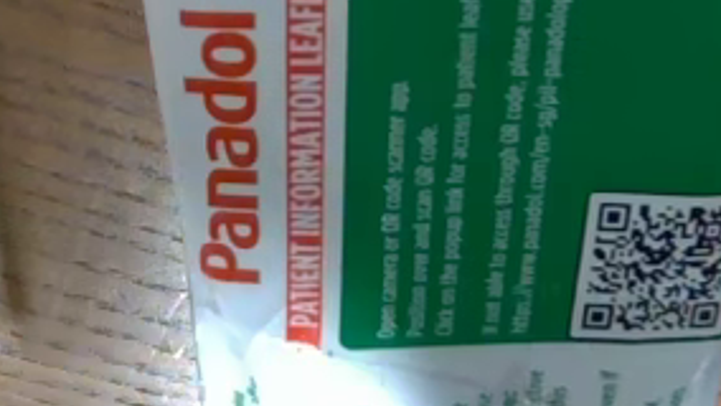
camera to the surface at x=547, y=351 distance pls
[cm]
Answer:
7.2 centimeters
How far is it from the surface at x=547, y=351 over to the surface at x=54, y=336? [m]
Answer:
0.069 meters
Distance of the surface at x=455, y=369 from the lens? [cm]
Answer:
7.2 centimeters
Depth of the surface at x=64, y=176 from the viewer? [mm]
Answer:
99 millimeters
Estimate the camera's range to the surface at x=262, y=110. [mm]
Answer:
60 millimeters
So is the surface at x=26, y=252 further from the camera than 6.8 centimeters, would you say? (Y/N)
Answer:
Y
